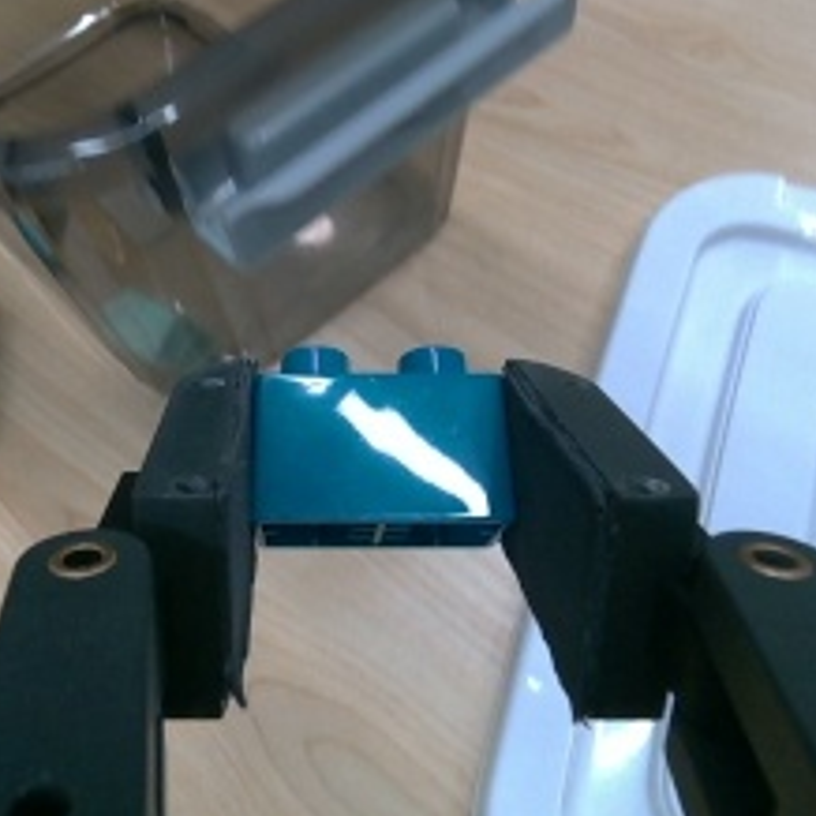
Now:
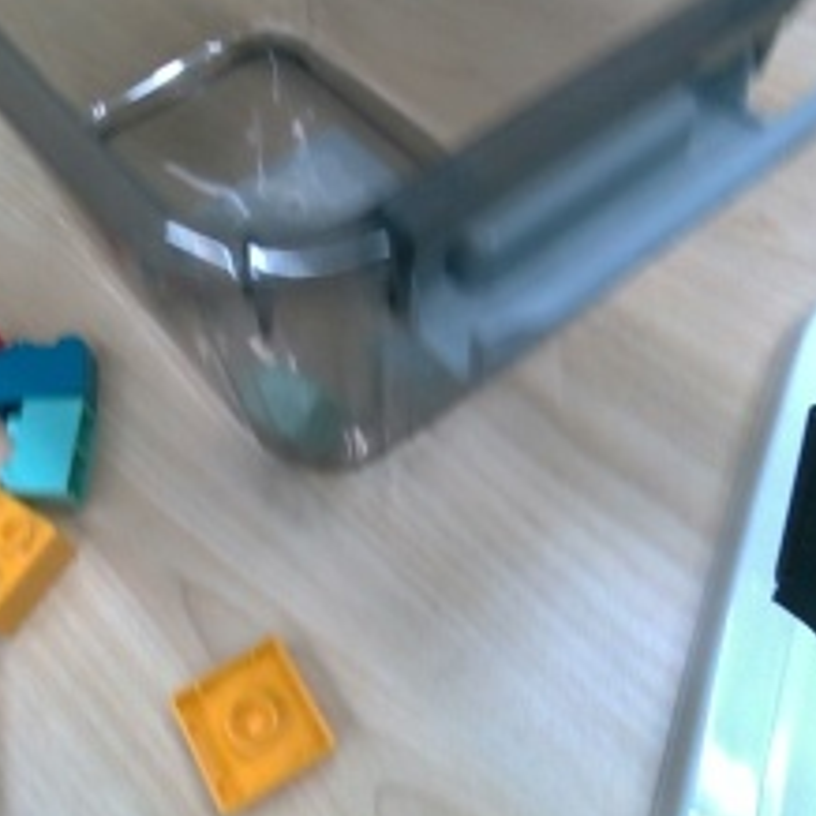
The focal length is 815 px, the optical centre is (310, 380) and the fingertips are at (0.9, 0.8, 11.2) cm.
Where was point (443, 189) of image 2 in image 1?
[197, 83]
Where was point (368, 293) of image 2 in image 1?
[144, 194]
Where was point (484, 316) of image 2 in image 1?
[238, 199]
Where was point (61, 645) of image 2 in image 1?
out of view
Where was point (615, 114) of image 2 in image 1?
[366, 12]
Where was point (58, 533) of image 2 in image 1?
out of view
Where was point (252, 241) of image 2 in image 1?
[13, 146]
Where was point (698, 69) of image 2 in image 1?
out of view
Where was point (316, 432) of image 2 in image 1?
[177, 355]
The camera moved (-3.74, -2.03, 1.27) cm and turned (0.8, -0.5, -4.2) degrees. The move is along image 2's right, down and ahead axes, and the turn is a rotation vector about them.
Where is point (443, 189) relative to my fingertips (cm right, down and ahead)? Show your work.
In image 1: (197, 83)
Lens distortion: small
With the camera's turn undone = (197, 83) rotated by (-0.8, 0.5, 4.2) degrees = (226, 89)
Disparity in x = 226 - 443 = -217 px
Pixels from centre = 226 - 310 = -84 px
Depth = (focal length · move right - pixels from centre · move ahead) / disparity = (815 · (-3.74) - (-84) · 1.27) / (-217) = (-3048.1 - (-106.68)) / (-217) = -2941.42 / (-217) = 13.6 cm
Right of the camera = (x - centre x) · depth / focal length = (443 - 310) · 13.6 / 815 = 2.2 cm
Down from the camera = (y - centre y) · depth / focal length = (189 - 380) · 13.6 / 815 = -3.2 cm
Offset = (right, down, depth) - fingertips = (2.2, -3.2, 13.6) - (0.9, 0.8, 11.2) = (1.3, -4.0, 2.4) cm
Is that point where the fingertips would close? no
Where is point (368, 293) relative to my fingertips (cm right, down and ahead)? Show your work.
In image 1: (144, 194)
Lens distortion: small
With the camera's turn undone = (144, 194) rotated by (-0.8, 0.5, 4.2) degrees = (165, 195)
Disparity in x = 165 - 368 = -203 px
Pixels from centre = 165 - 310 = -145 px
Depth = (focal length · move right - pixels from centre · move ahead) / disparity = (815 · (-3.74) - (-145) · 1.27) / (-203) = (-3048.1 - (-184.15)) / (-203) = -2863.95 / (-203) = 14.1 cm
Right of the camera = (x - centre x) · depth / focal length = (368 - 310) · 14.1 / 815 = 1.0 cm
Down from the camera = (y - centre y) · depth / focal length = (293 - 380) · 14.1 / 815 = -1.5 cm
Offset = (right, down, depth) - fingertips = (1.0, -1.5, 14.1) - (0.9, 0.8, 11.2) = (0.1, -2.3, 2.9) cm
Is that point where the fingertips would close? no
